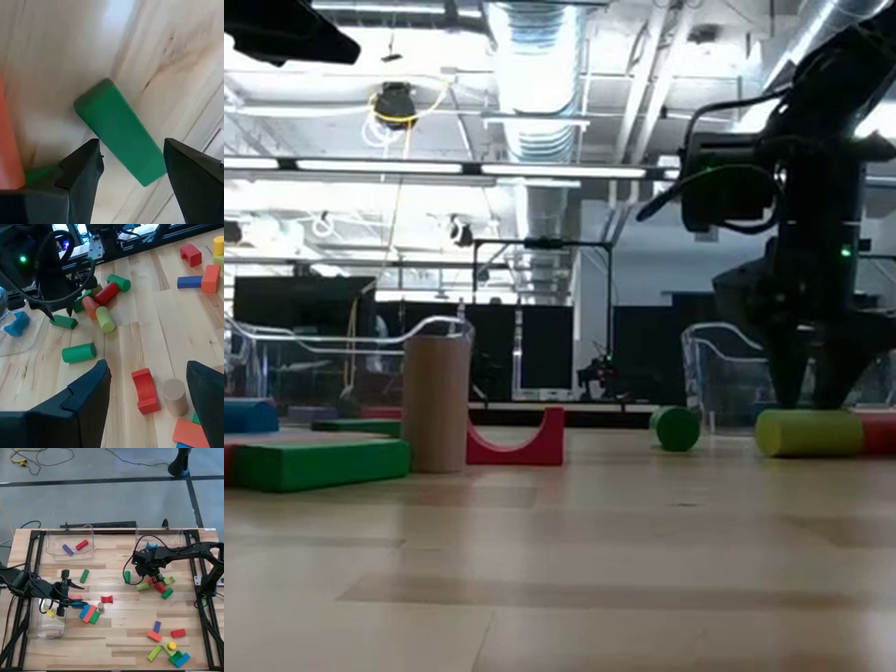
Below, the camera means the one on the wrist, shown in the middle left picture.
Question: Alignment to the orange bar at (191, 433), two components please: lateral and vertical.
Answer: 6.9 cm right and 15.3 cm down should do it.

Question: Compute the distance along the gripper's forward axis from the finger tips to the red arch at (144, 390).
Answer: 17.9 cm more.

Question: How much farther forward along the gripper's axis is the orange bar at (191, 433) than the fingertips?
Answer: Approx. 10.9 cm.

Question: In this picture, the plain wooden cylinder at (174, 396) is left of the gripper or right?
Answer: I'm going with right.

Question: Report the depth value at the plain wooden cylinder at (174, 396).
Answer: It's 25.5 cm away.

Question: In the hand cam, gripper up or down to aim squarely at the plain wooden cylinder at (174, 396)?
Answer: Down, in its own frame.

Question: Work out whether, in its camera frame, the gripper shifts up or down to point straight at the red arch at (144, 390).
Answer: Head down to aim at the red arch at (144, 390).

